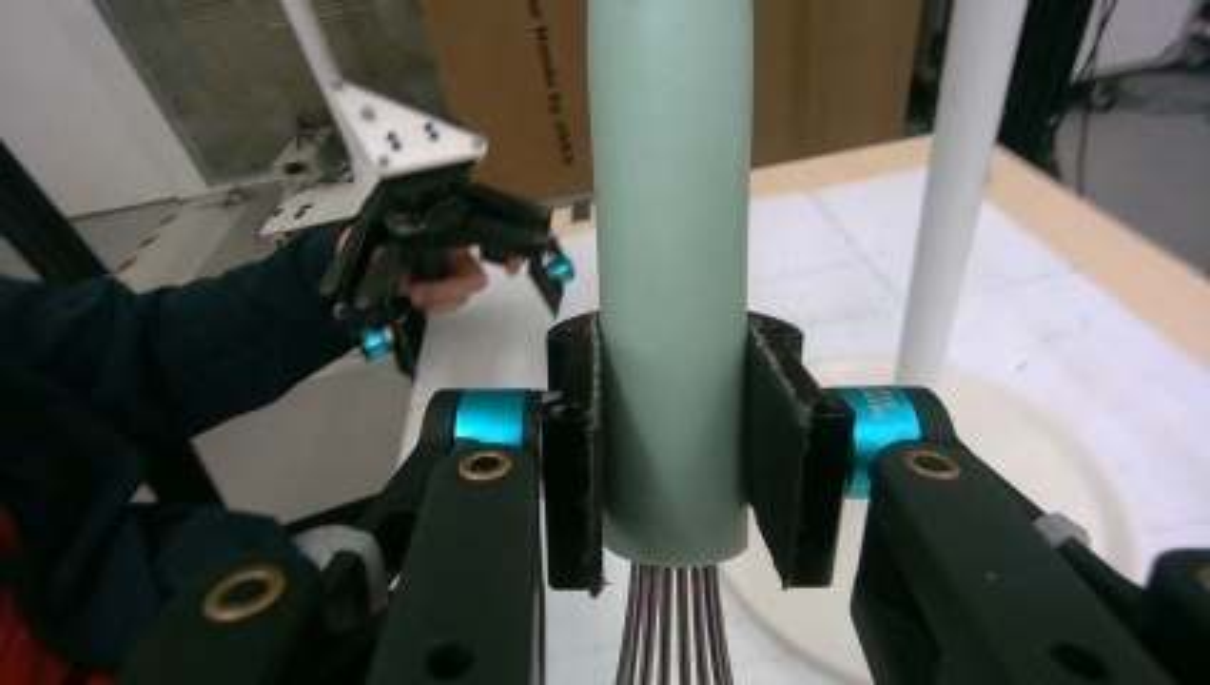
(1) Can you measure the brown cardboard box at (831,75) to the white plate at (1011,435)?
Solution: 1.811 metres
